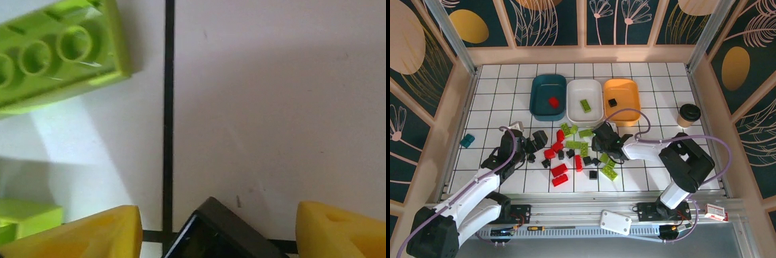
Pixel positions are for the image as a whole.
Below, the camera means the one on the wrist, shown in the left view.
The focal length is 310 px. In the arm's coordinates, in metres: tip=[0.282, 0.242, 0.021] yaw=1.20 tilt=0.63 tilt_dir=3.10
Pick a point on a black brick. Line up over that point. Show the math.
Black brick: pixel (218, 257)
Where the gripper would land: (217, 221)
Offset right in the picture ≈ 0.003 m
Offset up in the picture ≈ -0.006 m
Picture right, in the arm's axes = (cos(yaw), sin(yaw)) = (cos(1.20), sin(1.20)) = (0.362, 0.932)
Picture up, in the arm's axes = (-sin(yaw), cos(yaw)) = (-0.932, 0.362)
Move = offset right × picture right + offset up × picture up = 0.003 × (0.362, 0.932) + (-0.006) × (-0.932, 0.362) = (0.007, 0.001) m
Target = tip + move = (0.282, 0.242) + (0.007, 0.001) = (0.289, 0.243) m
Distance to move = √(0.007² + 0.001²) = 0.007 m
Lined up to begin with (within 0.02 m)? 0.007 < 0.02, so yes
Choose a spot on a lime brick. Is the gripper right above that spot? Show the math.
Lime brick: pixel (40, 63)
Where the gripper would land: (217, 221)
Offset right in the picture ≈ -0.064 m
Offset up in the picture ≈ 0.052 m
Picture right, in the arm's axes = (cos(yaw), sin(yaw)) = (cos(1.20), sin(1.20)) = (0.362, 0.932)
Picture up, in the arm's axes = (-sin(yaw), cos(yaw)) = (-0.932, 0.362)
Move = offset right × picture right + offset up × picture up = -0.064 × (0.362, 0.932) + 0.052 × (-0.932, 0.362) = (-0.072, -0.041) m
Target = tip + move = (0.282, 0.242) + (-0.072, -0.041) = (0.210, 0.201) m
Distance to move = √((-0.072)² + (-0.041)²) = 0.083 m
Lined up (within 0.02 m)? 0.083 ≥ 0.02, so no
